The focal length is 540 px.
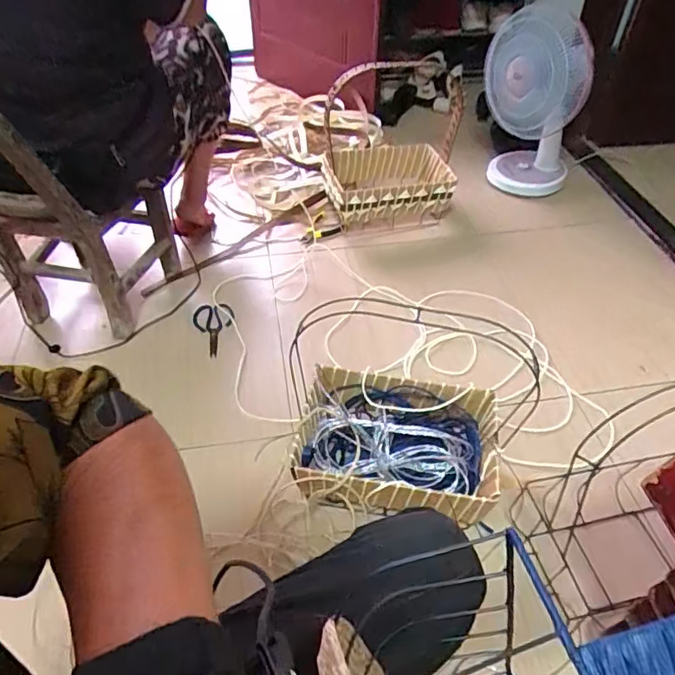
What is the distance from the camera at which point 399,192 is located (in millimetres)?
1471

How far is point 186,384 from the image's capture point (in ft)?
4.259

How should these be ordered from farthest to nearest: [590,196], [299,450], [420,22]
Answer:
1. [420,22]
2. [590,196]
3. [299,450]

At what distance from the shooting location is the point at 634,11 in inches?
72.42

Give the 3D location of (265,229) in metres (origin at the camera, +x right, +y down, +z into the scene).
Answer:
(-0.208, -0.314, 1.584)

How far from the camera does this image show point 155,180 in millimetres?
1149

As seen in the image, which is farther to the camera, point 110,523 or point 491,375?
point 491,375

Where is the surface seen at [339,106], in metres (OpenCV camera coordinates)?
(0.006, -0.782, 1.850)

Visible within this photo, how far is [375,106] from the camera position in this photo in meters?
2.127

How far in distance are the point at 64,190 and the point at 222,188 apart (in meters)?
0.713

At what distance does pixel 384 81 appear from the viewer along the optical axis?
198.1 centimetres

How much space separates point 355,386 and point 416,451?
0.165 m

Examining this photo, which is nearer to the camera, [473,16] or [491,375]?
[491,375]

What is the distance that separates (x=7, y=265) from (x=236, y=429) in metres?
0.639

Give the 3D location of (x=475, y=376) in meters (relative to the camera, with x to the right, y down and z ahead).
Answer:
(0.311, 0.088, 1.227)

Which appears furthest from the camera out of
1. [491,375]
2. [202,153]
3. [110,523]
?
[202,153]

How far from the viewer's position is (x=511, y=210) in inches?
66.33

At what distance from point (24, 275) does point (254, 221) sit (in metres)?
0.641

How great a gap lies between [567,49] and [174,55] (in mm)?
994

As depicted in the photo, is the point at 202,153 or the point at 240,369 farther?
the point at 202,153

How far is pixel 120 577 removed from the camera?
0.227 meters

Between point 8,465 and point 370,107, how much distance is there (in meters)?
2.119

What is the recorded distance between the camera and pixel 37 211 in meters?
1.038
